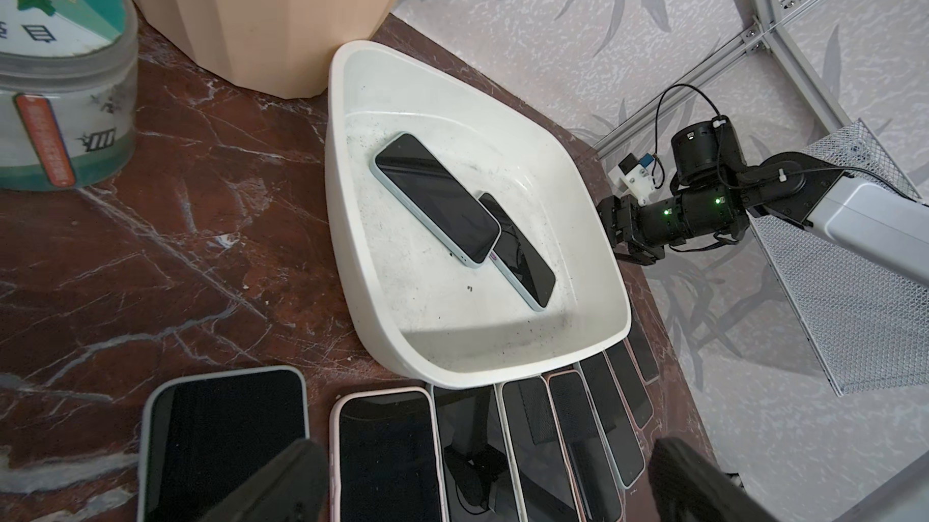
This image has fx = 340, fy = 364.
Whether the dark phone @ <513, 248> is to the gripper's right. Return a boolean.

true

How far ahead along the tool axis is the dark phone @ <513, 248> from the TCP? Round it.

12 in

